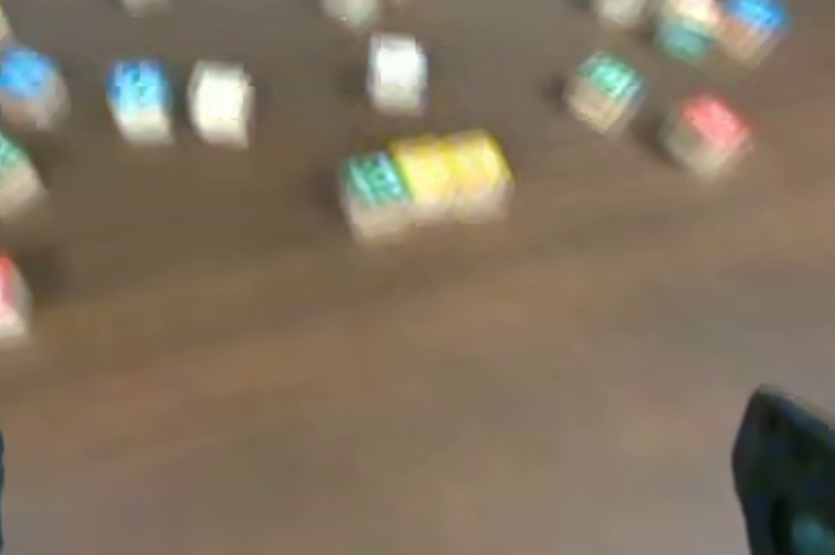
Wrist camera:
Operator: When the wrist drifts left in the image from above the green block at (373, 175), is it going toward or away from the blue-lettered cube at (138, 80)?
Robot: toward
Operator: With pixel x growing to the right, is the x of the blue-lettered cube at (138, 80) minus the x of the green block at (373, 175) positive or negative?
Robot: negative
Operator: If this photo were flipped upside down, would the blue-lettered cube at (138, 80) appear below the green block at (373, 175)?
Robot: yes
